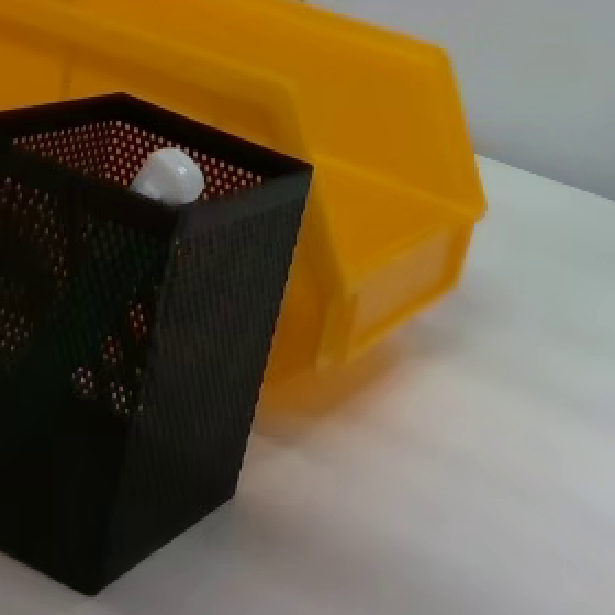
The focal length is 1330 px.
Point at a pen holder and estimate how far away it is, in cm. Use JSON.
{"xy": [102, 317], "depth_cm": 33.9}
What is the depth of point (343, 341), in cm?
45.2
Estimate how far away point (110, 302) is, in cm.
33.7
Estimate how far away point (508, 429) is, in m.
0.508
